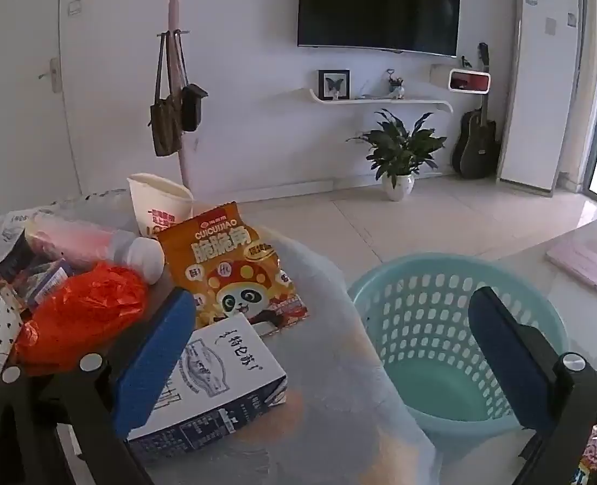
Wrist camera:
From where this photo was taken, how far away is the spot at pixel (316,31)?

Roughly 145.7 cm.

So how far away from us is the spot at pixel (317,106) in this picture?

About 173.1 cm.

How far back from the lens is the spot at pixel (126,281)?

Estimated at 20.0 cm.

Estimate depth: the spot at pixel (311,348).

Its depth is about 22.5 cm.

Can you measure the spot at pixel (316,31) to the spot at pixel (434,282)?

Just about 153.1 cm.

